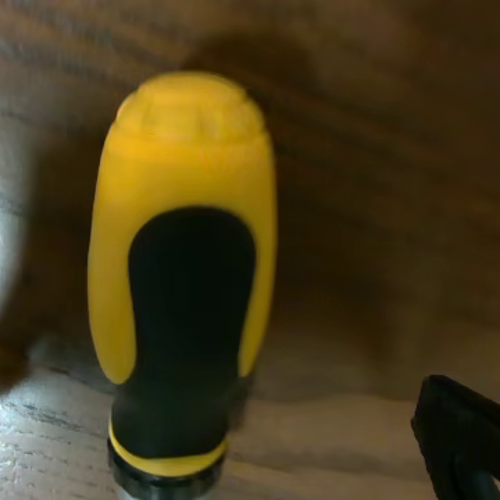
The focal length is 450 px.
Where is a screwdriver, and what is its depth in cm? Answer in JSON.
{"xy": [186, 210], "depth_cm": 6.2}
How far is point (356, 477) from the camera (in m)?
0.116
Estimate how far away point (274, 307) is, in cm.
9.8
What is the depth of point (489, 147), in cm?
8.7
